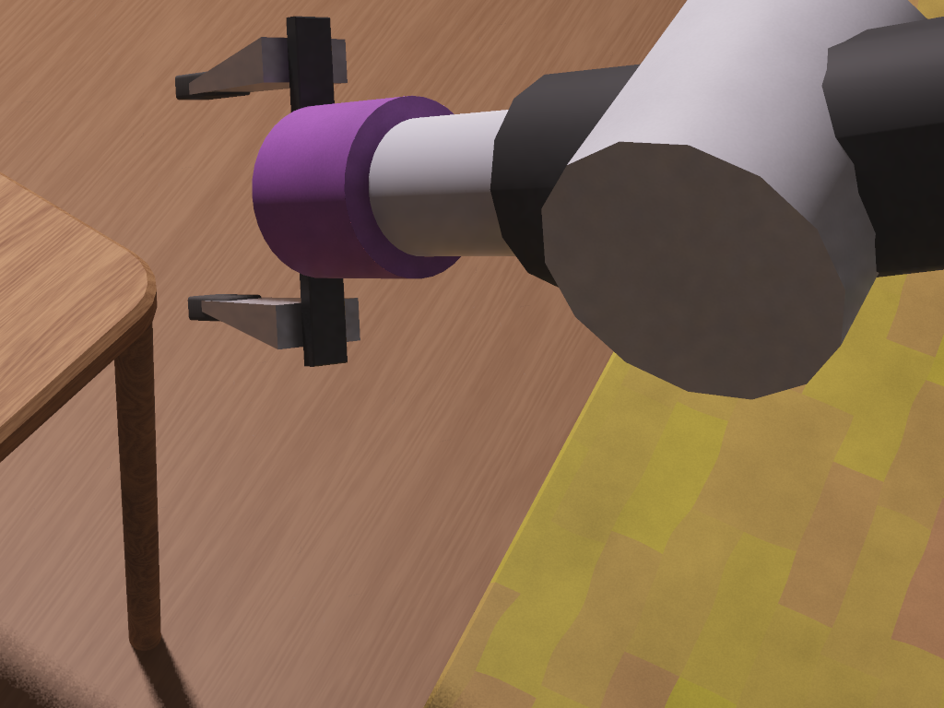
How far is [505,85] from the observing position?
7.064 feet

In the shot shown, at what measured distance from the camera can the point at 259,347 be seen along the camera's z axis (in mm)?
1860

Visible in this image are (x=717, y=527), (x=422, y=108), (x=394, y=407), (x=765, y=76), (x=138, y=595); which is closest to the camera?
(x=765, y=76)

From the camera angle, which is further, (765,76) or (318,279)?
(318,279)

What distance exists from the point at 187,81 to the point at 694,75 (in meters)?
0.271

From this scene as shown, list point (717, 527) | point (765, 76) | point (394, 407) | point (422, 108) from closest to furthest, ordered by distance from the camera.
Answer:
point (765, 76) → point (422, 108) → point (717, 527) → point (394, 407)

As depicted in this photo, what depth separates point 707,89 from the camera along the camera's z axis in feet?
1.520

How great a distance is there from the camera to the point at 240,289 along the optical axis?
1.907m

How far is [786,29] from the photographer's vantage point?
1.572 ft

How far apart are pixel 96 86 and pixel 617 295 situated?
1671 millimetres

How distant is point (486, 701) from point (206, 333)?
1.206 m

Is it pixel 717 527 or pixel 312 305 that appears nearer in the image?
pixel 312 305

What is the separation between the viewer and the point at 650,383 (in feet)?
2.651

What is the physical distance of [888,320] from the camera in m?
0.849

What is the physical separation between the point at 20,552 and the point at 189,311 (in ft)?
3.409

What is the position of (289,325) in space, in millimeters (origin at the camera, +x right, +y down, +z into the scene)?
(-63, -10, 645)

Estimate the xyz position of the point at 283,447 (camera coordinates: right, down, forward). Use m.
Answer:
(-0.180, 0.090, 1.784)

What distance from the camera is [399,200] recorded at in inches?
22.86

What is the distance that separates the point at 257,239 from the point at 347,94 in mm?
250

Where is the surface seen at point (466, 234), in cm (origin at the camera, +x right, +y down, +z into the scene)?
(-0.2, -3.6, 56.7)

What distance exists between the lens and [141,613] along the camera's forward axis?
1579 mm
